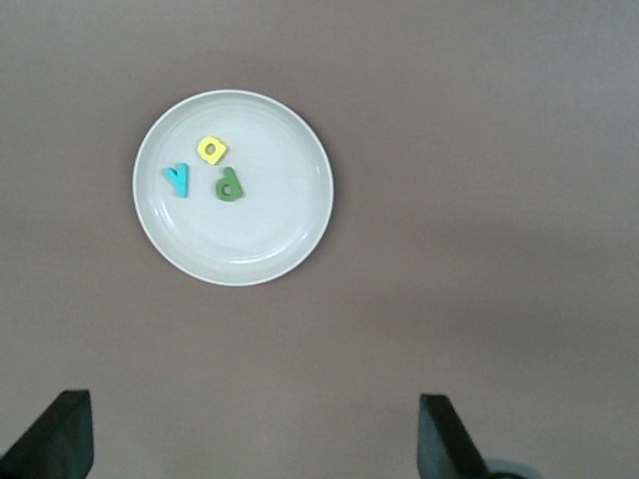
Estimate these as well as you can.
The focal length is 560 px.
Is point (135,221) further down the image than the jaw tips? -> no
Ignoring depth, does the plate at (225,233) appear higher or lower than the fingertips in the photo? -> higher
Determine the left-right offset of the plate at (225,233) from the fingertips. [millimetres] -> 60 mm to the left
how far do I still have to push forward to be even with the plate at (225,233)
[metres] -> 0.42 m
